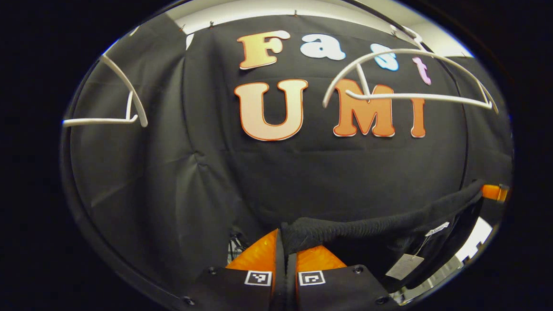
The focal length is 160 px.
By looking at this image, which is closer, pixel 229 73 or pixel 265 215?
pixel 229 73

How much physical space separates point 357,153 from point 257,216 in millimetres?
653

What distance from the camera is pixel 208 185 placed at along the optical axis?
65.6 centimetres

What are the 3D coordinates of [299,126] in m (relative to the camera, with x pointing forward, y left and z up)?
(0.619, -0.096, 0.139)

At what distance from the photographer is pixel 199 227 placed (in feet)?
1.88

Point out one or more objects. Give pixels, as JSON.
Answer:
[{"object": "pale tag", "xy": [402, 267]}, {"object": "hanger", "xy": [410, 78]}, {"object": "garment", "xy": [386, 223]}]

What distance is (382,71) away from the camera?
0.53 metres

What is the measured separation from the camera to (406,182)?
62.7cm

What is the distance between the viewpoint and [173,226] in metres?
0.46

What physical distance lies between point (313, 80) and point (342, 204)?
71.1 cm

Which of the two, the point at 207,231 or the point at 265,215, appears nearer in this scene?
the point at 207,231

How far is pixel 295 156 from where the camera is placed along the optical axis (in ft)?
2.19

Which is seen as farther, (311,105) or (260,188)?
(260,188)

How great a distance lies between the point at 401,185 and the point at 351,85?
2.201ft

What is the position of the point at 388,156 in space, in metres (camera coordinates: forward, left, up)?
(0.605, -0.552, -0.001)

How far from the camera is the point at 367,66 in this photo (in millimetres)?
542

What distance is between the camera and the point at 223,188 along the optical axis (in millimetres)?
718

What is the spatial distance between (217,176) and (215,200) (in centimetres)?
13.8
